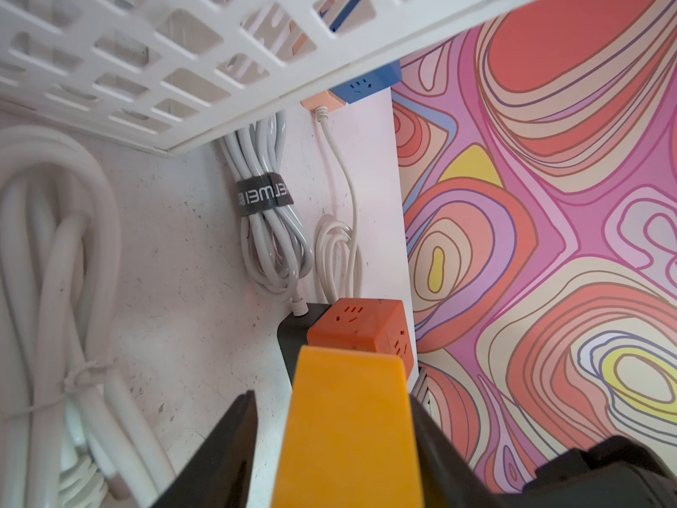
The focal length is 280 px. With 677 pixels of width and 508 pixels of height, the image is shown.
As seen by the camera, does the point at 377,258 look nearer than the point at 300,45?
No

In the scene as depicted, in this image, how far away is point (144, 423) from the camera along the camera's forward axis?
0.111 meters

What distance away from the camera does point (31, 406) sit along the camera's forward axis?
0.088m

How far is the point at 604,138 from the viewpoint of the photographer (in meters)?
0.479

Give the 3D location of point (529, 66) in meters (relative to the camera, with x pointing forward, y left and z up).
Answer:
(0.513, -0.334, 0.310)

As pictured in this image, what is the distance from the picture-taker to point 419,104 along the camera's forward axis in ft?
1.982

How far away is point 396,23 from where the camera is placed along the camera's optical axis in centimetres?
8.3

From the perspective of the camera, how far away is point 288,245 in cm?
19.0

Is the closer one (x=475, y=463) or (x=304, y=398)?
(x=304, y=398)

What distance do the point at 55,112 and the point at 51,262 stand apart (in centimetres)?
6.3

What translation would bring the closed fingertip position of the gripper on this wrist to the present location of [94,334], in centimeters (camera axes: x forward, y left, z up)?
(0.6, 8.7, 2.1)

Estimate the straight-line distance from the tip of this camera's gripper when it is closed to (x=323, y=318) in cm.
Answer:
13.4

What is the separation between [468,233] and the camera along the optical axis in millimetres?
585

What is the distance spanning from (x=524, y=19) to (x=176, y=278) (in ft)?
2.222

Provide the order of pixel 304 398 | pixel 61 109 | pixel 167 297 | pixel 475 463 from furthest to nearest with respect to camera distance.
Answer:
pixel 475 463 > pixel 167 297 > pixel 61 109 > pixel 304 398

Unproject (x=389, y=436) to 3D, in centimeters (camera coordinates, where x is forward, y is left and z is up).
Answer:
(7.1, -1.2, -4.2)

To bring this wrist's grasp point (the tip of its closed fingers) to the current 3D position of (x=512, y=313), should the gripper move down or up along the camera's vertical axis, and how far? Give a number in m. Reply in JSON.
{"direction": "down", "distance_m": 0.056}

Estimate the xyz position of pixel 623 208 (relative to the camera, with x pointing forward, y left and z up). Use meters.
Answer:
(0.477, -0.454, 0.068)

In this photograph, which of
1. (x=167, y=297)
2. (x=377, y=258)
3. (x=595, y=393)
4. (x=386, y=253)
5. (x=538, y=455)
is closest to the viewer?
(x=167, y=297)

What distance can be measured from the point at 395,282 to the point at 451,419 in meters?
0.354

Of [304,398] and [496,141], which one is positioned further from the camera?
[496,141]

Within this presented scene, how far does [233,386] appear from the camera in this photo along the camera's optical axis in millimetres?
188

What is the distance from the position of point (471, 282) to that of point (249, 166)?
54.0 centimetres

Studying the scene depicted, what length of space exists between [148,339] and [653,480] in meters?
0.229

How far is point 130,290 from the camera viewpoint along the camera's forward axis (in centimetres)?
13.5

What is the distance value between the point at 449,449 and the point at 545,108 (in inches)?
24.31

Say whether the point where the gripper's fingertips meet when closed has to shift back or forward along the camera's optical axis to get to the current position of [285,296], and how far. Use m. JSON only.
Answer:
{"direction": "forward", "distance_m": 0.103}
